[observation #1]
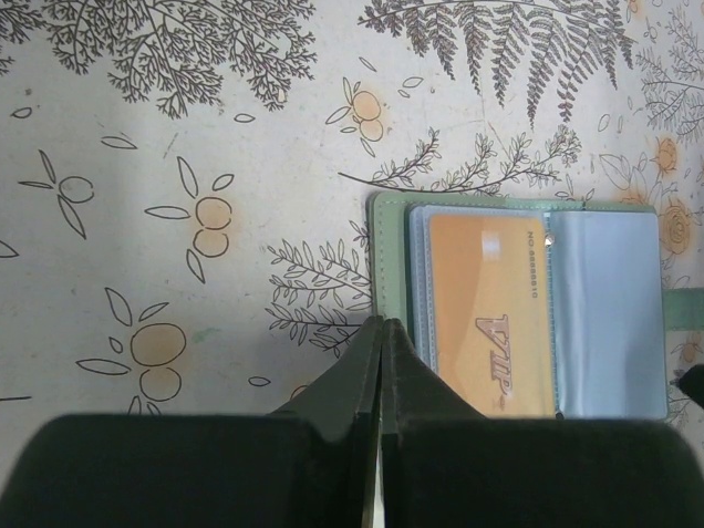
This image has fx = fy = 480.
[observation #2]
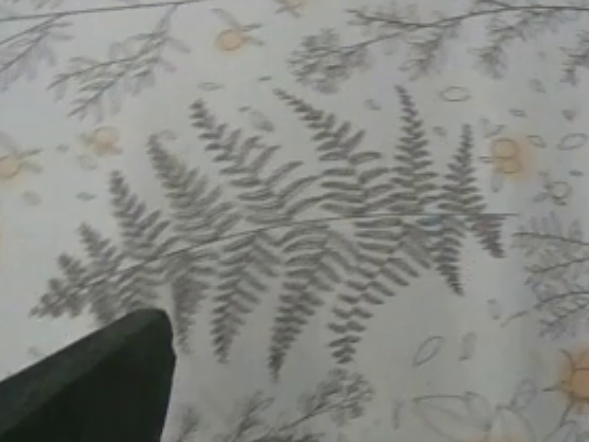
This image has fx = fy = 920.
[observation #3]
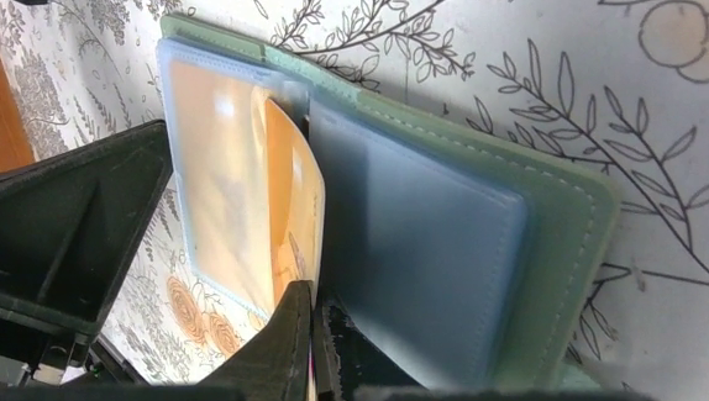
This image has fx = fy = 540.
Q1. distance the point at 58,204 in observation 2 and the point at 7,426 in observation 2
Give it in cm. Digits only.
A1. 23.2

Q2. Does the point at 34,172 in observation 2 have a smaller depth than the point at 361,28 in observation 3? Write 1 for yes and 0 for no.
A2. 0

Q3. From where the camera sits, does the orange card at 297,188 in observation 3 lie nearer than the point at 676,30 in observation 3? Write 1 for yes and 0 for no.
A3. 0

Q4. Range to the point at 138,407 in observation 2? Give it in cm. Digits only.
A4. 13.9

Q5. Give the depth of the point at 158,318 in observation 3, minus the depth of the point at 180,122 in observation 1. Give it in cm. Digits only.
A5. 19.3

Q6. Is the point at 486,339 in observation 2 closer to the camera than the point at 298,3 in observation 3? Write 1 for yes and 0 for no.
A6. 0

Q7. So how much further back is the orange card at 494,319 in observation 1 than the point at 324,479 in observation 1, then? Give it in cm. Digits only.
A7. 11.8

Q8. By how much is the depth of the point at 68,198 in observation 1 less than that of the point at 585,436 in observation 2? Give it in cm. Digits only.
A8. 17.1

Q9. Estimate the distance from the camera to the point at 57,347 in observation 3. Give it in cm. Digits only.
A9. 18.1

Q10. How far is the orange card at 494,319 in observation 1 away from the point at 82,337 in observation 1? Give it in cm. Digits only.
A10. 12.1

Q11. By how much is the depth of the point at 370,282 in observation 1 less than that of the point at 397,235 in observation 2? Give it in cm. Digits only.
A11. 15.9

